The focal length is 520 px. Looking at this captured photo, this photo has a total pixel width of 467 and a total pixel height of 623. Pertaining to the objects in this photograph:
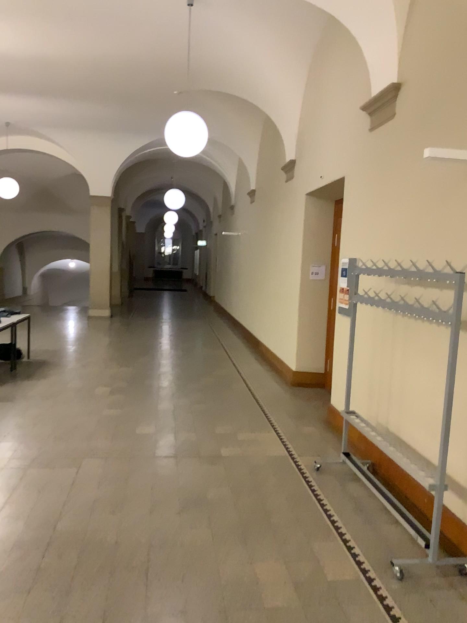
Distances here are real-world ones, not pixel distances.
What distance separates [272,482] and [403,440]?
1064 millimetres

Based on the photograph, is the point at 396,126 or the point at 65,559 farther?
the point at 396,126

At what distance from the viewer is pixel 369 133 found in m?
4.75

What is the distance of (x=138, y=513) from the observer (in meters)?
3.50

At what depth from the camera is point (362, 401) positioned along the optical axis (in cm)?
449

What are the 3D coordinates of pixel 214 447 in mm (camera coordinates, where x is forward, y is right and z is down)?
(4707, -169, 1306)

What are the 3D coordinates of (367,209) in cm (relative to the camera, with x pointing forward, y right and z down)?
(482, 126, -89)

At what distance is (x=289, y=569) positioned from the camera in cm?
296

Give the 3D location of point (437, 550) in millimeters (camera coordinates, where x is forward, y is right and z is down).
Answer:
(3004, 1196, 1428)

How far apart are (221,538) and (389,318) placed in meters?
2.17

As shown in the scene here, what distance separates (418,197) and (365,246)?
3.53 feet

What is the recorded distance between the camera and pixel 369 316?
14.3ft

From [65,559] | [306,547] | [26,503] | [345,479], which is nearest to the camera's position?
[65,559]

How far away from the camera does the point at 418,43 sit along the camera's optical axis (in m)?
3.89

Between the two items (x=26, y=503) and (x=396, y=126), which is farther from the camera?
(x=396, y=126)

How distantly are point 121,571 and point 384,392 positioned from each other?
255cm

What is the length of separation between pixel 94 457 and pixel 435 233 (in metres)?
3.25

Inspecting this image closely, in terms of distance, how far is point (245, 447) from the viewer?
4734mm

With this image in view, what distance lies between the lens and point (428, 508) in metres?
3.24

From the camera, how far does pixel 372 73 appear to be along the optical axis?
4.52m

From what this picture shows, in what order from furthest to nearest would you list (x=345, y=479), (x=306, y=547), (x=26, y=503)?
1. (x=345, y=479)
2. (x=26, y=503)
3. (x=306, y=547)

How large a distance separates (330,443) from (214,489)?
1507 millimetres

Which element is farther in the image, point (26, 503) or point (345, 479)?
point (345, 479)
